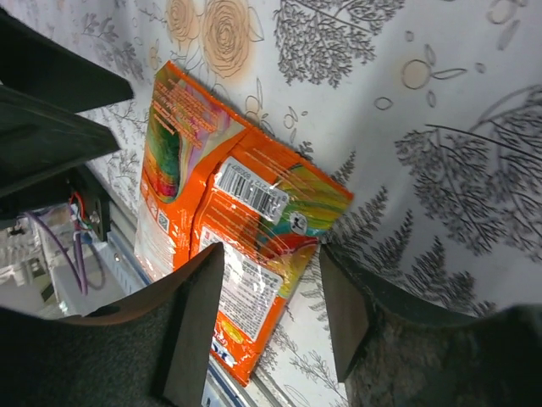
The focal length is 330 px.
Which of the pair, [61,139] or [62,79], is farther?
[62,79]

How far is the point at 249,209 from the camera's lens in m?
0.15

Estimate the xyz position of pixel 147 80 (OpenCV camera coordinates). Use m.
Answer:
(-0.087, -0.087, 0.226)

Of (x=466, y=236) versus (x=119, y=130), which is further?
(x=119, y=130)

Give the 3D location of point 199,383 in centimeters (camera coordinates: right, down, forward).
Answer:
(-2.2, 5.2, 9.8)

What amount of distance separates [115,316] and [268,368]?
0.575 ft

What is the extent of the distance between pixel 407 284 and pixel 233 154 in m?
0.09

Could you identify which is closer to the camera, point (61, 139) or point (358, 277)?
point (358, 277)

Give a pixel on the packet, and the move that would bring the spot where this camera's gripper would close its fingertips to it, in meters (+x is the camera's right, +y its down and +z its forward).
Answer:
(223, 216), offset (-0.024, -0.014, 0.014)

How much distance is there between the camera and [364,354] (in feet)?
0.24

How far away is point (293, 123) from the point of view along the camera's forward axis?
0.480ft

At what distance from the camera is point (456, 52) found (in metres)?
0.10

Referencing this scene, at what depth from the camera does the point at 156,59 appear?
21.1 centimetres

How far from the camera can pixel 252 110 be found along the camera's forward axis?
16.2 centimetres

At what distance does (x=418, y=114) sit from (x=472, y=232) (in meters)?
0.04

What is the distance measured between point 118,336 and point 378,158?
0.338ft

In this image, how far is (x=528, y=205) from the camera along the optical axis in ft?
0.31

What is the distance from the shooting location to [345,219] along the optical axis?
0.461ft
